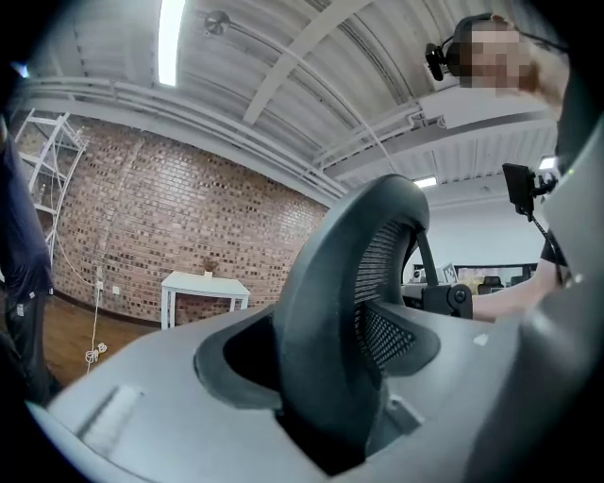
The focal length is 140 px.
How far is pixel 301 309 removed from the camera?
0.060 meters

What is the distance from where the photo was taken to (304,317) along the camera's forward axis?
0.061m

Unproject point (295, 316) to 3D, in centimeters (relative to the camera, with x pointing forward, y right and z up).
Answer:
(5.9, -0.4, -3.5)

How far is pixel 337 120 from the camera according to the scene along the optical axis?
6.944 feet

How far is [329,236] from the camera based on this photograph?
0.202ft

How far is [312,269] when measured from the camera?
0.061 meters

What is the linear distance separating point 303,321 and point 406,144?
3.114 meters

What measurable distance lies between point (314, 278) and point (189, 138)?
3.501 m

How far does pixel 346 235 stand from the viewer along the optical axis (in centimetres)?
6.5

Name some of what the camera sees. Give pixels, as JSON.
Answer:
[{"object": "white desk", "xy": [202, 284]}, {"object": "mesh backrest", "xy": [335, 302]}]

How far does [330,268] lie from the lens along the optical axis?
65mm

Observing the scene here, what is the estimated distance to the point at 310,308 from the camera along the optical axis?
2.42 inches

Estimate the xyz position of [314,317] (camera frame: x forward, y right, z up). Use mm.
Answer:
(62, 5, -38)

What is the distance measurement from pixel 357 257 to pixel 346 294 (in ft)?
0.067
